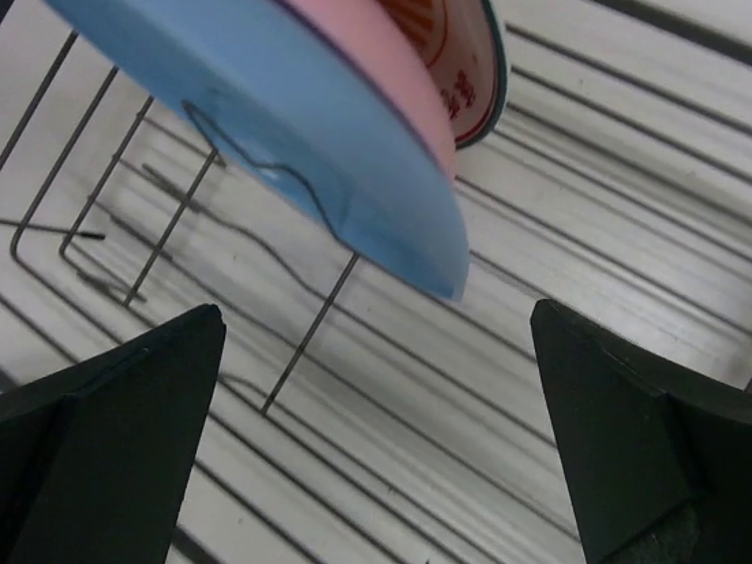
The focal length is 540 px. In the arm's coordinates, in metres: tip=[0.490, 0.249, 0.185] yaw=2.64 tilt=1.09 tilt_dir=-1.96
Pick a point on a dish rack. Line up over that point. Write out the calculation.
Dish rack: at (612, 309)
Where the gripper would land: (448, 333)
Error right in the image ~ 0.086 m
Error up in the image ~ 0.010 m
Image right, in the arm's axes = (cos(yaw), sin(yaw)) = (cos(2.64), sin(2.64)) = (-0.877, 0.481)
Image up, in the arm's axes = (-sin(yaw), cos(yaw)) = (-0.481, -0.877)
Move = error right * image right + error up * image up = 0.086 * (-0.877, 0.481) + 0.010 * (-0.481, -0.877) = (-0.080, 0.033) m
New position = tip + move = (0.490, 0.249) + (-0.080, 0.033) = (0.410, 0.282) m
Distance to move = sqrt((-0.080)**2 + 0.033**2) = 0.087 m
Lined up before the move (within 0.02 m)? 0.087 >= 0.02, so no
